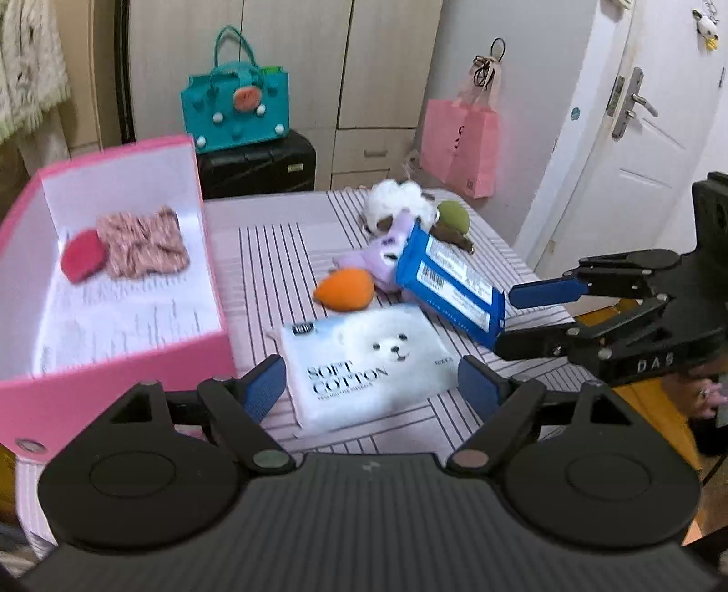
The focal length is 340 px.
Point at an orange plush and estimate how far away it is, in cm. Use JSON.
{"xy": [344, 288], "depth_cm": 29.8}
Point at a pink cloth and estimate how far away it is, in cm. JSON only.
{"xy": [141, 248], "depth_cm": 29.3}
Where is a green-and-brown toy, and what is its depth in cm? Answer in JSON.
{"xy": [453, 220], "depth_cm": 43.7}
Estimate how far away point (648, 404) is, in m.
1.013
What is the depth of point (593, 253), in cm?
105.2
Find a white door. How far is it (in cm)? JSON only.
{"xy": [636, 136], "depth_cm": 70.9}
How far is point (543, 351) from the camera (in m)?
0.167
